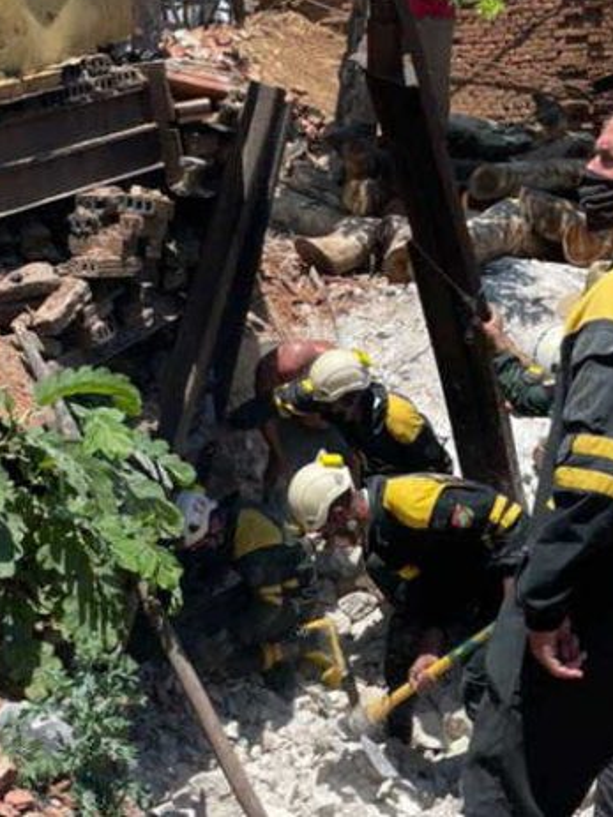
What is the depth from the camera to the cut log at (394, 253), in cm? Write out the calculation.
Edge pixels: (396, 215), (396, 283)
Real size parallel to the image plane ≈ 36.6 cm
Apparent size = 283 - 215 = 68 px
Focal length ≈ 1680 px
Depth = focal length × real size / apparent size = 1680 × 36.6 / 68 = 904.2 cm
